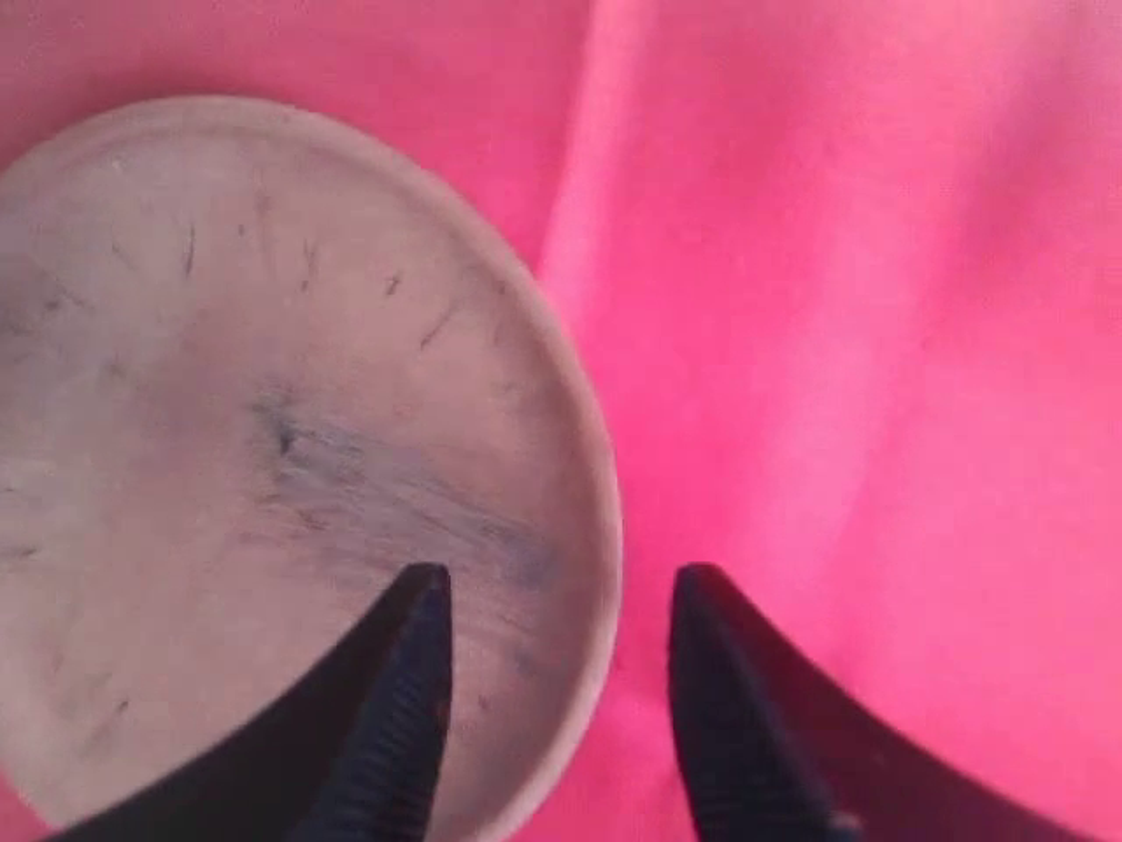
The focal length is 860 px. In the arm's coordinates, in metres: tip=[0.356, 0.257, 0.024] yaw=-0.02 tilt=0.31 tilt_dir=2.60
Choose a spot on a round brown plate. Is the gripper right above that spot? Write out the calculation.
Round brown plate: at (290, 381)
Where the gripper would land: (610, 549)
Offset right in the image ≈ -0.062 m
Offset up in the image ≈ 0.025 m
Image right, in the arm's axes = (cos(yaw), sin(yaw)) = (cos(-0.02), sin(-0.02)) = (1.000, -0.020)
Image up, in the arm's axes = (-sin(yaw), cos(yaw)) = (0.020, 1.000)
Move = offset right × image right + offset up × image up = -0.062 × (1.000, -0.020) + 0.025 × (0.020, 1.000) = (-0.061, 0.026) m
Goal = tip + move = (0.356, 0.257) + (-0.061, 0.026) = (0.295, 0.283) m
Length of the move = √((-0.061)² + 0.026²) = 0.066 m
Lined up (within 0.02 m)? 0.066 ≥ 0.02, so no
